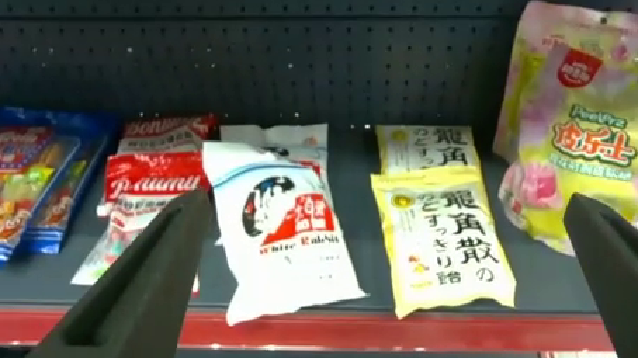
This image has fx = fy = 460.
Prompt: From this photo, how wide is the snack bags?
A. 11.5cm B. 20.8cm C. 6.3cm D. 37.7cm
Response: A

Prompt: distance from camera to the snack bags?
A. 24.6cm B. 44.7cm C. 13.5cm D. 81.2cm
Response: B

